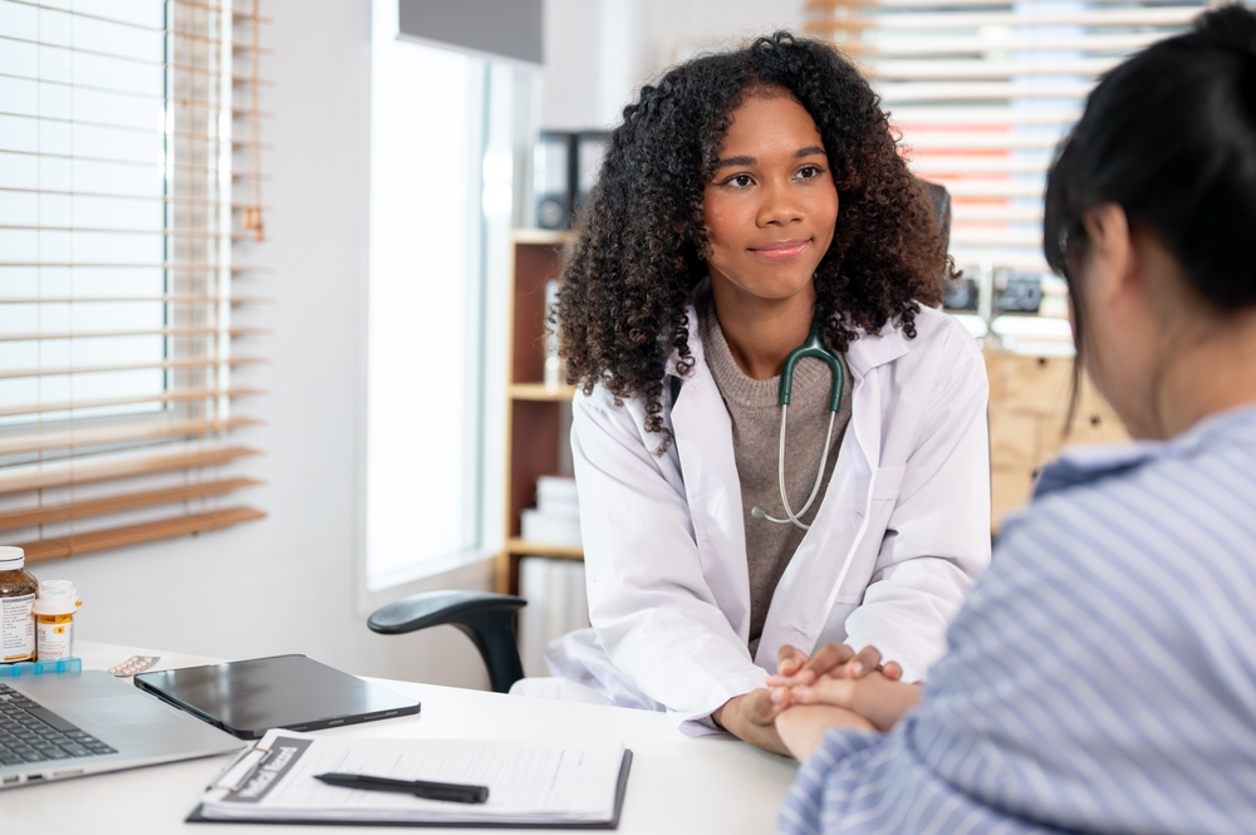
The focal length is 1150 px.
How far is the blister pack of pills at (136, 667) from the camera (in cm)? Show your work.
Opposite edges: (114, 675), (159, 656)
Real span across the line of sight ≈ 6.1 cm
Span in pixels = √((159 - 114)² + (675 - 656)²) = 49 px
Depth = focal length × real span / span in pixels = 1150 × 6.1 / 49 = 143.2 cm
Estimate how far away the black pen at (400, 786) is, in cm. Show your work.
Opposite edges: (313, 778), (488, 794)
Real span across the line of sight ≈ 15.5 cm
Span in pixels = √((488 - 313)² + (794 - 778)²) = 176 px
Depth = focal length × real span / span in pixels = 1150 × 15.5 / 176 = 101.3 cm
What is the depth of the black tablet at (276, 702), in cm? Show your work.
Opposite edges: (134, 679), (419, 709)
Real span across the line of sight ≈ 32.2 cm
Span in pixels = √((419 - 134)² + (709 - 679)²) = 287 px
Depth = focal length × real span / span in pixels = 1150 × 32.2 / 287 = 129.0 cm
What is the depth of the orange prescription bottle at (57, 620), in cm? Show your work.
Opposite edges: (56, 579), (56, 660)
Real span across the line of sight ≈ 9.6 cm
Span in pixels = 660 - 579 = 81 px
Depth = focal length × real span / span in pixels = 1150 × 9.6 / 81 = 136.3 cm
